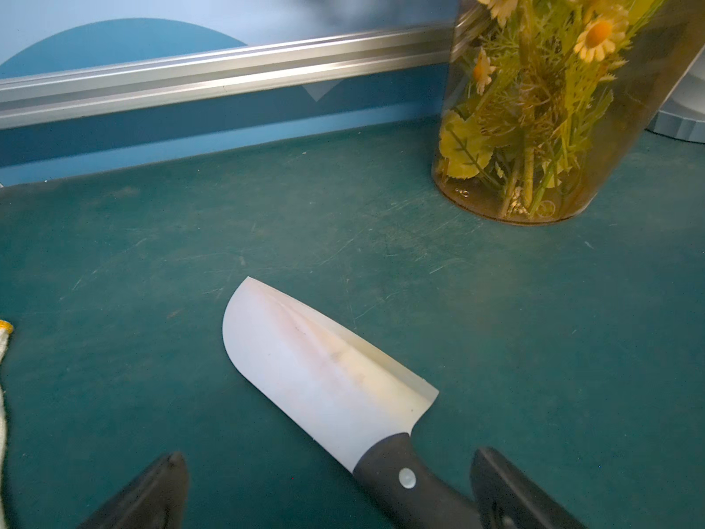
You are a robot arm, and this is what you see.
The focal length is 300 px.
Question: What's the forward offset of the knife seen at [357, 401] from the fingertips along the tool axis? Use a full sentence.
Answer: To be level with the knife seen at [357, 401], the gripper must still advance 4.8 cm.

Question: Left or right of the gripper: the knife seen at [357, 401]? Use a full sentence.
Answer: The knife seen at [357, 401] is positioned to the gripper's right.

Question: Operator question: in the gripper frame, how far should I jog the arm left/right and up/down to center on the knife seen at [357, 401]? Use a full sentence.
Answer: To center the knife seen at [357, 401] on the tool axis, the gripper moves 1.4 cm right and 3.1 cm down.

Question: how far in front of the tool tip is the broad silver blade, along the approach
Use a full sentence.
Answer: Projected onto the approach axis, the distance from the fingertips to the broad silver blade comes to 5.6 cm.

